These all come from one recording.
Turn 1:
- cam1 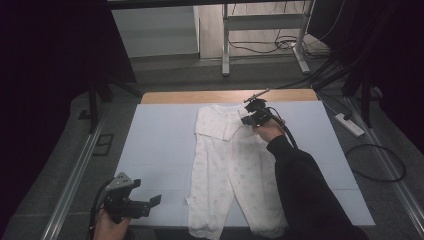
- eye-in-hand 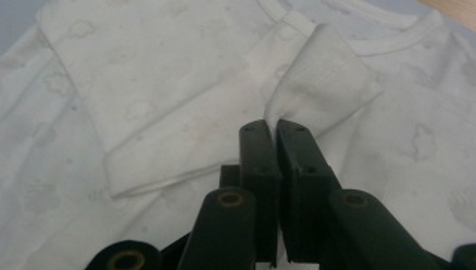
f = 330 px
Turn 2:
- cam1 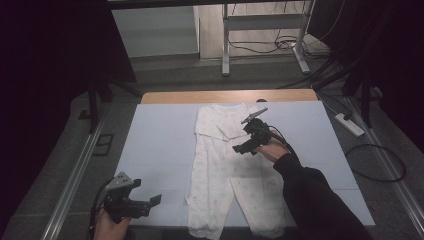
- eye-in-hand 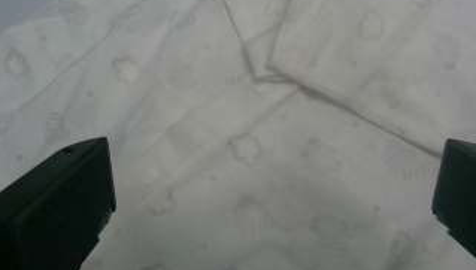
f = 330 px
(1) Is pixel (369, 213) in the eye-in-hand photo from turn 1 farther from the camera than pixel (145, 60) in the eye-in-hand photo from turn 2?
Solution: no
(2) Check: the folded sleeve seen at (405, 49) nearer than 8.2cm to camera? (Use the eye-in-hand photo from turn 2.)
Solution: no
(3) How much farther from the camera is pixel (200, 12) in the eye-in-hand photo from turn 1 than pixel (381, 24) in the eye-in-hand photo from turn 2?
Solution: 4.2cm
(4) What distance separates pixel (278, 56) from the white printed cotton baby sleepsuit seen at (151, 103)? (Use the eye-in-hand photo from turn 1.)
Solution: approx. 7.7cm
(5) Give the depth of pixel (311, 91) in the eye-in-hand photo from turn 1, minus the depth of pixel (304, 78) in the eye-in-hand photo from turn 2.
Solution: -4.5cm
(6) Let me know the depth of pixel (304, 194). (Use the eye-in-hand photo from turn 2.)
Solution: approx. 14.4cm
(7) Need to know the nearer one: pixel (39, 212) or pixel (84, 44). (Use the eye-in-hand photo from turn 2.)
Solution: pixel (39, 212)
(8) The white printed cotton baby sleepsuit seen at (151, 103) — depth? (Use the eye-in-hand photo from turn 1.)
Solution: approx. 18.1cm
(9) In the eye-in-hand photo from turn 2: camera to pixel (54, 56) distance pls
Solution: approx. 18.0cm
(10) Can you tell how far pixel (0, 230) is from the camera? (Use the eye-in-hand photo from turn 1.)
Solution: approx. 16.1cm
